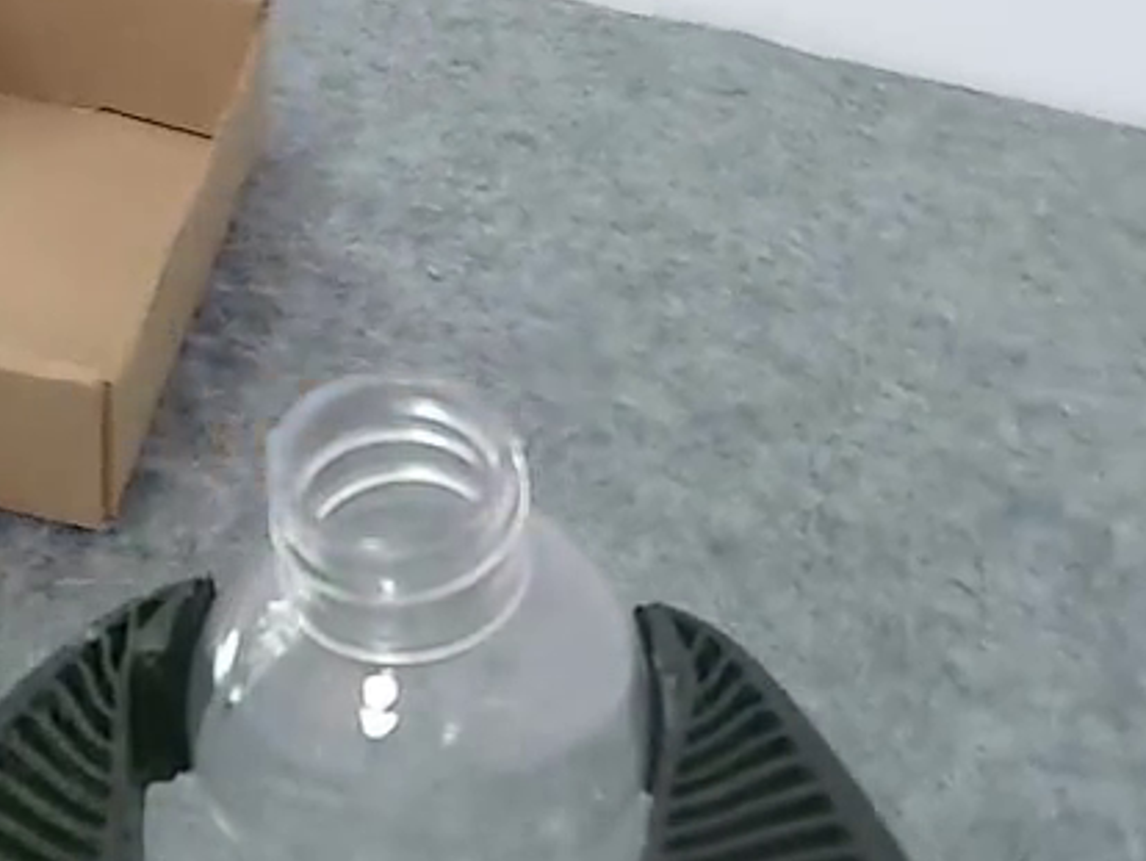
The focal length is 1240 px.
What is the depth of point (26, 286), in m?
0.347
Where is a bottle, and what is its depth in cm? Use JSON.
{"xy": [422, 726], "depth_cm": 10.7}
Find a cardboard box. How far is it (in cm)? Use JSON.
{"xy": [34, 142], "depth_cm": 38.8}
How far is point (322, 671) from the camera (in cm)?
10.9
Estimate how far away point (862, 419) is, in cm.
37.8
